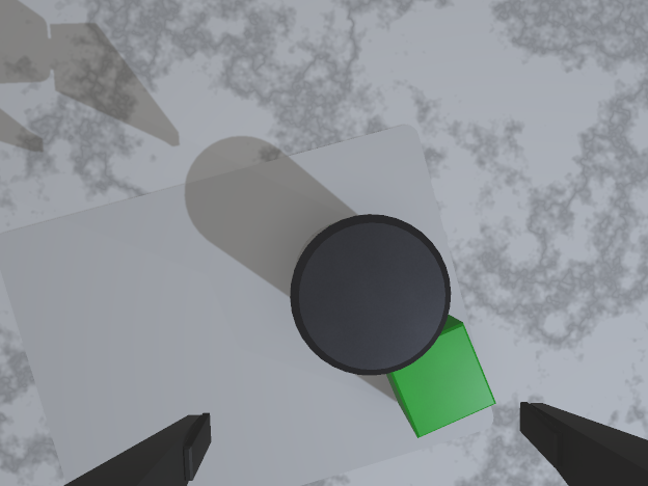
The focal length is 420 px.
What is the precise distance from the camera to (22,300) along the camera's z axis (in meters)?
0.287

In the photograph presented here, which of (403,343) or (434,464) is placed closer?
(403,343)

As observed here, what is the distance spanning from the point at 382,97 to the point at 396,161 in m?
0.046

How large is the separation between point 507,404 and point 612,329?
0.312 feet

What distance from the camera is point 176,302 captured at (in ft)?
0.957

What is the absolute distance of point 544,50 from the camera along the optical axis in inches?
11.87

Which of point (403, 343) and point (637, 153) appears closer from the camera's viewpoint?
point (403, 343)

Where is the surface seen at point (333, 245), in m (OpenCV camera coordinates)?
(0.004, 0.001, 0.186)

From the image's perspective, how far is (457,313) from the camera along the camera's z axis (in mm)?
301

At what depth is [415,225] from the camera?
0.980ft

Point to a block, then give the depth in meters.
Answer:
(442, 382), 0.247 meters

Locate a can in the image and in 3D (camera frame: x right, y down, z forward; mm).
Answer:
[370,294], at (21, 23, 187)

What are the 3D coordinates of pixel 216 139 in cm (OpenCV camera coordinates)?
(-7.5, -7.2, 29.1)

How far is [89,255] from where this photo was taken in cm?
28.8

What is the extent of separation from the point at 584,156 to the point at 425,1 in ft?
0.523

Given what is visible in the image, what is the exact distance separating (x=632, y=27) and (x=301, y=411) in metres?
0.366

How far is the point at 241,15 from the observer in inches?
11.44

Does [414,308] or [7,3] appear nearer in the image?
[414,308]

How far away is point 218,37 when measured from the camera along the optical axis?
29.0cm
